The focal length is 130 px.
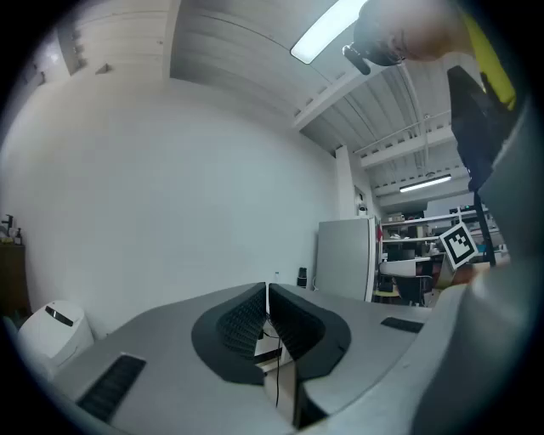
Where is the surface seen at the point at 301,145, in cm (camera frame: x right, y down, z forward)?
(38.1, -94.1, 154.0)

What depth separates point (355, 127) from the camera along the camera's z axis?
5.008ft

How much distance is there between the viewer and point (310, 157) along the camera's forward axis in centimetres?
160.4

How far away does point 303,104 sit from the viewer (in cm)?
132.3

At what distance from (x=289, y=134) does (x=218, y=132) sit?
35.07 inches

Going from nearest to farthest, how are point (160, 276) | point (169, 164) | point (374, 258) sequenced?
1. point (160, 276)
2. point (169, 164)
3. point (374, 258)

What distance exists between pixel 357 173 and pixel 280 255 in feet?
6.394

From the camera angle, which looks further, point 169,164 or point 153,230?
point 169,164

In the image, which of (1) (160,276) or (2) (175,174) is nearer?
(1) (160,276)

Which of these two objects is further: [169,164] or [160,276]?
[169,164]

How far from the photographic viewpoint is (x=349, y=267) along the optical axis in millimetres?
996

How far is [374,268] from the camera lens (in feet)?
2.728

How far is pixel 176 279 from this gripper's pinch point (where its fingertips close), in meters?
0.916

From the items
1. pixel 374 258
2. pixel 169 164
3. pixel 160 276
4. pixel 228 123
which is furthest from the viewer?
pixel 228 123

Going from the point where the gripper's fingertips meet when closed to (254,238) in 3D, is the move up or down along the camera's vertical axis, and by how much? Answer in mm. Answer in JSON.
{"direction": "down", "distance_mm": 117}

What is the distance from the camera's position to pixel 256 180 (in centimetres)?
110.2

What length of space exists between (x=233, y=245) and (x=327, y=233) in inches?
35.48

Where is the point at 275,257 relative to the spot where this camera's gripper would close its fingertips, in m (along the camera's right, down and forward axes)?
(0.024, 0.308, 0.999)

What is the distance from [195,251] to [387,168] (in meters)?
3.778

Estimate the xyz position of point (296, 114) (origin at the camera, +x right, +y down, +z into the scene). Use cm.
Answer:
(33.4, -143.7, 149.5)

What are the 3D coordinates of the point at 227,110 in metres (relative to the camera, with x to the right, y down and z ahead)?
(-0.443, -1.063, 1.017)

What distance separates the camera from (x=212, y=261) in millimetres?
826

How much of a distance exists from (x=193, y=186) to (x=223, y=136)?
53.2 cm

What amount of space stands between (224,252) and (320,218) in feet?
3.851

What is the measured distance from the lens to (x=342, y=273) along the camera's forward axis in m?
1.031

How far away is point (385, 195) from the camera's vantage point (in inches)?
126.54

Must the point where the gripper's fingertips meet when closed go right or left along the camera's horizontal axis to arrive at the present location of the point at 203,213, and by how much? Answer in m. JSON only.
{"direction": "left", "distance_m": 0.486}
